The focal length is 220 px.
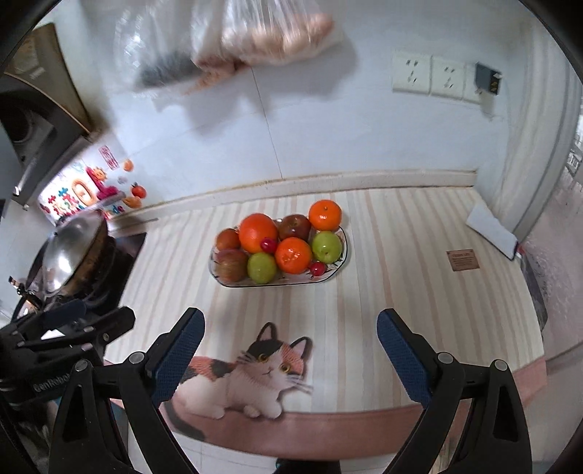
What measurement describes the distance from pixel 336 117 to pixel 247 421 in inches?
22.61

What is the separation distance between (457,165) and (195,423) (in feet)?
2.655

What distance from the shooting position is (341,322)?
1.140ft

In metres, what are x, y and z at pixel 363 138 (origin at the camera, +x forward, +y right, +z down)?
(0.432, 0.163, -0.239)

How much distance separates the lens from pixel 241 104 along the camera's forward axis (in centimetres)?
38.2

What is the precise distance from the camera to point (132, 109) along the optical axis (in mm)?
356

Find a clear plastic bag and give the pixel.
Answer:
(255,40)

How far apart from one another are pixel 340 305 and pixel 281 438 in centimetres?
24.2

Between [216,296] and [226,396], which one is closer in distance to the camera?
[226,396]

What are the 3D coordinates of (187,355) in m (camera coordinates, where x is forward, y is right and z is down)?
(0.094, -0.050, 0.053)

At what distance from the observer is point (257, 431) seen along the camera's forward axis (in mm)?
257

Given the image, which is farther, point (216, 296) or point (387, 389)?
point (216, 296)

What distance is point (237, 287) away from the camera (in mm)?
428

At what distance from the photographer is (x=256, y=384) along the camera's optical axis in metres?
0.307

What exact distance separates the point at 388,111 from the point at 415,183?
0.676 feet

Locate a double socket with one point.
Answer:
(430, 75)

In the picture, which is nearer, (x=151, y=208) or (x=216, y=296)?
(x=216, y=296)

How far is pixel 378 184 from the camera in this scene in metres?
0.514

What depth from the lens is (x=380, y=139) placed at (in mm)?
429
